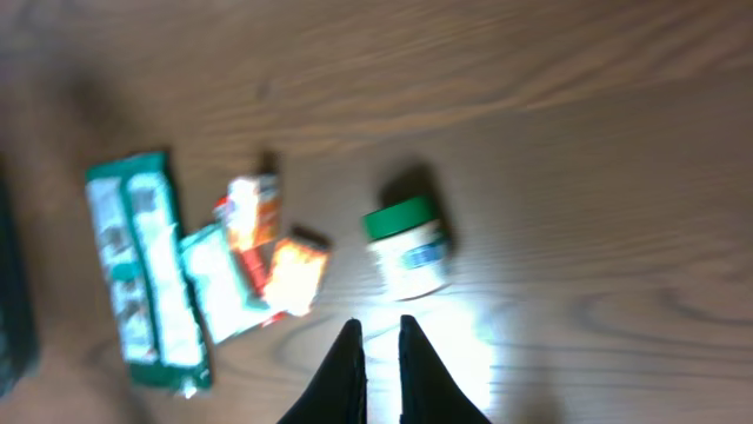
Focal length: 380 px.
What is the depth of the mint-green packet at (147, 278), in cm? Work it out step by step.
Real span: about 29.9 cm
Endpoints: (122, 159), (171, 388)
Span in the image = sqrt((171 - 122)^2 + (388 - 159)^2) = 234 px
Depth = focal length * real span / span in the image = 380 * 29.9 / 234 = 48.6 cm
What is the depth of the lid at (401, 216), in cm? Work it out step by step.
Real span: about 6.5 cm
Endpoints: (366, 230), (432, 206)
Span in the image = sqrt((432 - 366)^2 + (230 - 206)^2) = 70 px
Depth = focal length * real span / span in the image = 380 * 6.5 / 70 = 35.3 cm
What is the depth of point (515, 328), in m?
0.380
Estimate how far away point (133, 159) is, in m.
0.464
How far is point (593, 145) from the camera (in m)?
0.341
